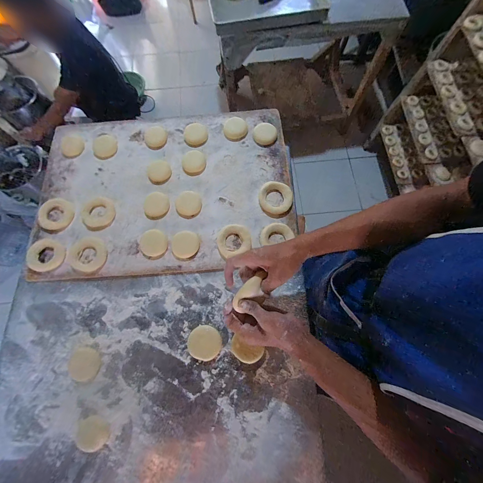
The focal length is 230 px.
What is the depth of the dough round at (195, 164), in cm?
56.2
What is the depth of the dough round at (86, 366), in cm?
44.7
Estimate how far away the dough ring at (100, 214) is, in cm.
52.9
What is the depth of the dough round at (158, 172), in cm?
55.8
